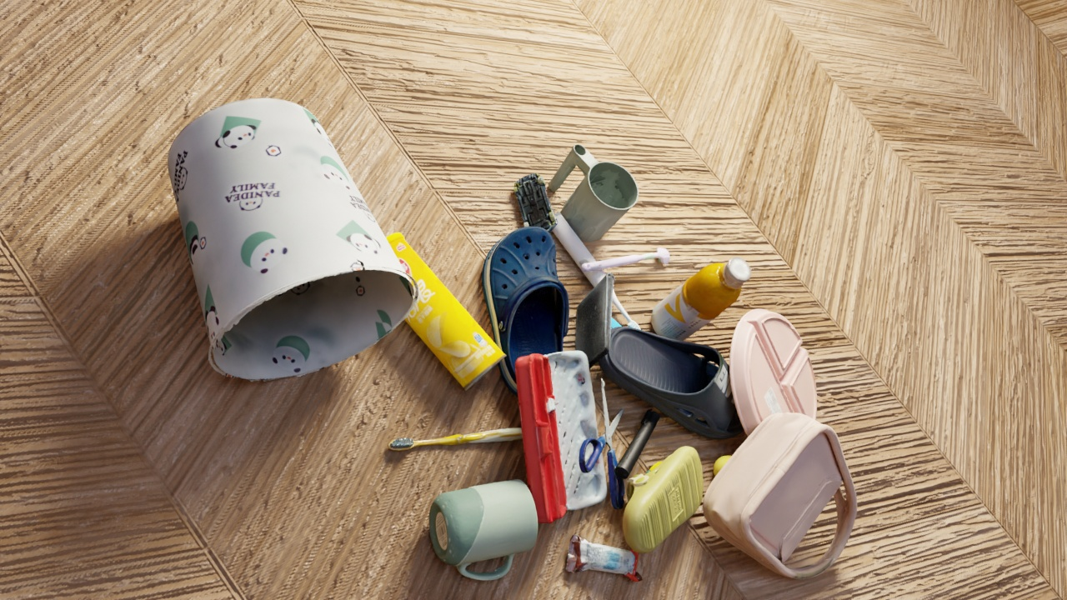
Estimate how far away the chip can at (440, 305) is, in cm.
97.9
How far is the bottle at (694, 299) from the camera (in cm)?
109.2
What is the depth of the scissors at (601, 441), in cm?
99.8
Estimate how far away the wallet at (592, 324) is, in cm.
105.5
